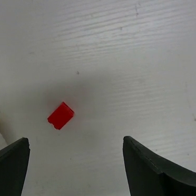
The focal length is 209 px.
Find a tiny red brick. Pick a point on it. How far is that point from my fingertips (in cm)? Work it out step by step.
Where the fingertips would meet: pixel (75, 141), depth ≈ 14.9 cm
Tiny red brick: pixel (60, 115), depth ≈ 19.5 cm
Forward = object depth - fingertip depth = 19.5 - 14.9 = 4.6 cm
Right of the fingertips ≈ -1.6 cm
Down from the fingertips ≈ -1.8 cm
Straight-line distance = sqrt(forward^2 + right^2 + down^2) = sqrt(4.6^2 + (-1.6)^2 + (-1.8)^2) = 5.2 cm
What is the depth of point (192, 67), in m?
0.193
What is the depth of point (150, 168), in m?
0.088
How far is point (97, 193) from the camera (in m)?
0.227
